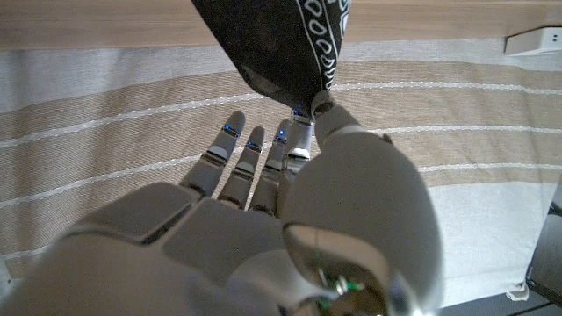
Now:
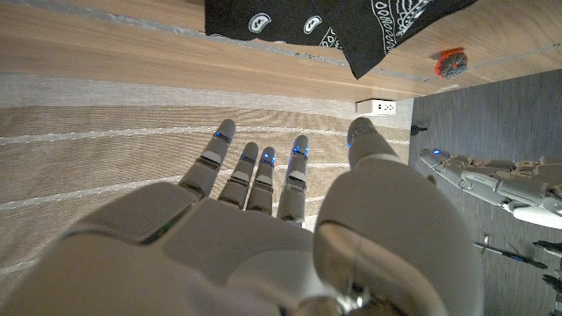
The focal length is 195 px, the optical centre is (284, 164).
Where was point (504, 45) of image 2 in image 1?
out of view
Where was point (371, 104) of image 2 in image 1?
[541, 35]
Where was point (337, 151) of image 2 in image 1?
[467, 109]
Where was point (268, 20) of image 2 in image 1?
out of view
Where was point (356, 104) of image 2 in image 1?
[507, 39]
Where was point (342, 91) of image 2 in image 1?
[502, 20]
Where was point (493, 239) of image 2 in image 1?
out of view
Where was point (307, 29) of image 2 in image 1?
out of view
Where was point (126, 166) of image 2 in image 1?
[246, 130]
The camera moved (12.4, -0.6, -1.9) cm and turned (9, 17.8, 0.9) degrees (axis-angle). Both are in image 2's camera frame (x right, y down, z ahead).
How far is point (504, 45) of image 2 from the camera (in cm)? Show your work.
Match in image 1: out of view, so can't triangulate
Estimated depth ~ 31.0 cm
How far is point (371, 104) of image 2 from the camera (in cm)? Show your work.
Match in image 1: (541, 35)
Lens distortion: small, but non-square pixels can throw off triangulation
Estimated depth ~ 70.1 cm
